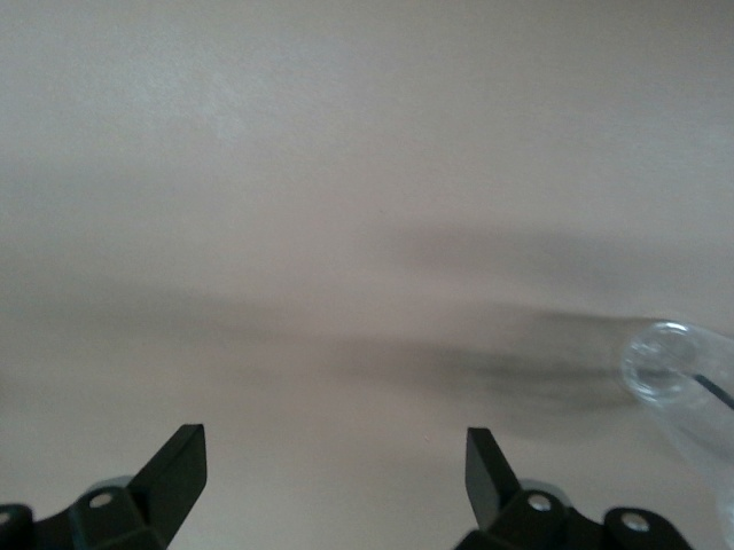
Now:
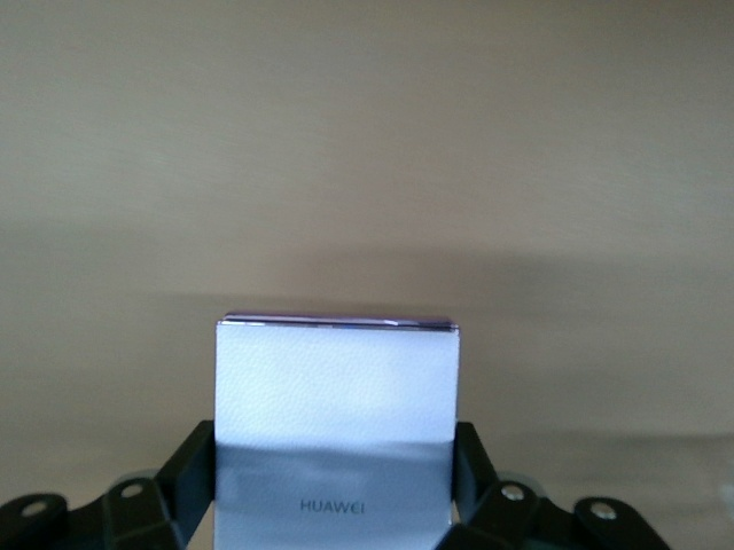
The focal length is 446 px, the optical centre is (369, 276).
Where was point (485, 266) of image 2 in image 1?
[447, 171]
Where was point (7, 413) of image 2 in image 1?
[107, 253]
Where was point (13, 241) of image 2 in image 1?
[112, 132]
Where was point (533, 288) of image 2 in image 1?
[483, 190]
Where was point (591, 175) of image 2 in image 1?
[535, 104]
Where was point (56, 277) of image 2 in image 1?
[140, 160]
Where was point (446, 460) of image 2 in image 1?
moved
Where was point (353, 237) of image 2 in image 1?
[349, 143]
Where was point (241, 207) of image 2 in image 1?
[269, 115]
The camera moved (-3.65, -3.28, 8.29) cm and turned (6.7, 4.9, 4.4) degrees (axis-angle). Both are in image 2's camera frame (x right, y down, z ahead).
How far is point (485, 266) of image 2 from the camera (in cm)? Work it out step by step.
Match in image 1: (447, 171)
Lens distortion: small
Without the rotation = (447, 171) rotated by (-6.7, -4.9, -4.4) degrees = (401, 222)
Shift in x = 401 - 485 = -84 px
Pixels from centre = 401 - 369 = 32 px
Depth = (focal length * move right - pixels from centre * move ahead) / shift = (446 * (-3.65) - 32 * 8.29) / (-84) = (-1627.9 - 265.28) / (-84) = -1893.18 / (-84) = 22.5 cm
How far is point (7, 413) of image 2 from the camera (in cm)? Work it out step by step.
Match in image 1: (107, 253)
Lens distortion: small
Without the rotation = (107, 253) rotated by (-6.7, -4.9, -4.4) degrees = (53, 328)
Shift in y = 328 - 413 = -85 px
Pixels from centre = 328 - 276 = 52 px
Depth = (focal length * move down - pixels from centre * move ahead) / shift = (446 * (-3.28) - 52 * 8.29) / (-85) = (-1462.88 - 431.08) / (-85) = -1893.96 / (-85) = 22.3 cm
